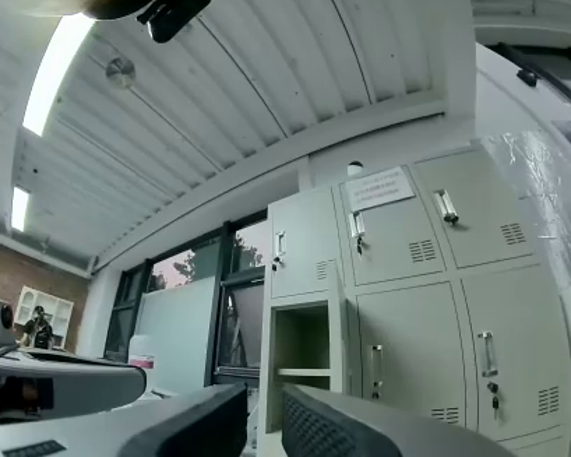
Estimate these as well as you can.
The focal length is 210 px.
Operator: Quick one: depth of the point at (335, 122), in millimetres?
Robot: 1673 millimetres.
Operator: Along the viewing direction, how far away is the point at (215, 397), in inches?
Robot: 2.7 inches.
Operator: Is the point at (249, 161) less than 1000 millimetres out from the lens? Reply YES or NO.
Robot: NO.
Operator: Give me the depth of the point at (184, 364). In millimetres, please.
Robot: 1592 millimetres.
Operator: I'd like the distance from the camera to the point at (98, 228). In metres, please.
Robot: 2.571 metres.
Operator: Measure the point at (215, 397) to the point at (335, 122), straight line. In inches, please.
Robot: 74.9 inches.
